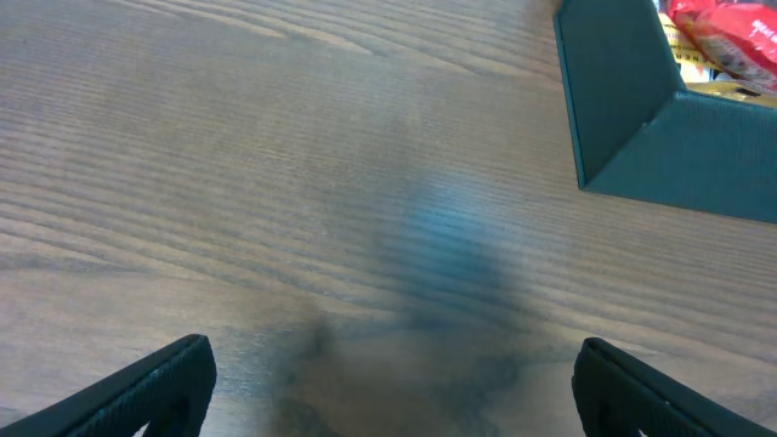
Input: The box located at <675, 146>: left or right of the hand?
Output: Right for the box located at <675, 146>.
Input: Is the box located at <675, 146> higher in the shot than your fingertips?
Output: Yes.
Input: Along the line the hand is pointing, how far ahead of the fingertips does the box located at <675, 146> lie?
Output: The box located at <675, 146>: 0.121 m.
